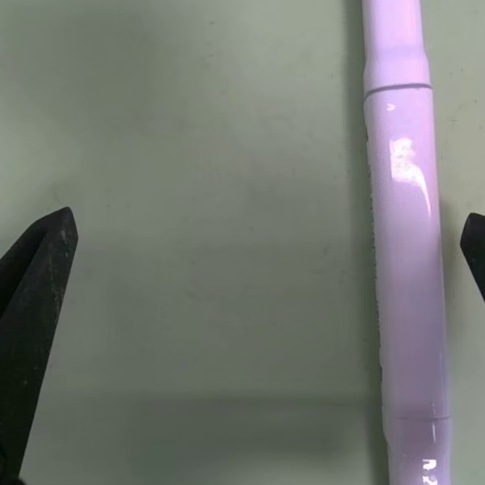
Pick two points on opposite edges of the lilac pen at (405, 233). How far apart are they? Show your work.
True size: about 1.5 cm
Edges: (374, 235), (440, 231)
Size in pixels = sqrt((440 - 374)^2 + (235 - 231)^2) = 66 px
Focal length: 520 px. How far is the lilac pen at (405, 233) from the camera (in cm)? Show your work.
Depth = focal length * true size / size in pixels = 520 * 1.5 / 66 = 11.8 cm
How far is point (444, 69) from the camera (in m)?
0.14
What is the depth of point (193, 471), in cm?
14.4
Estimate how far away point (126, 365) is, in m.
0.15
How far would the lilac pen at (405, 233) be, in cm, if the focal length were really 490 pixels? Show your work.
Depth = focal length * true size / size in pixels = 490 * 1.5 / 66 = 11.1 cm
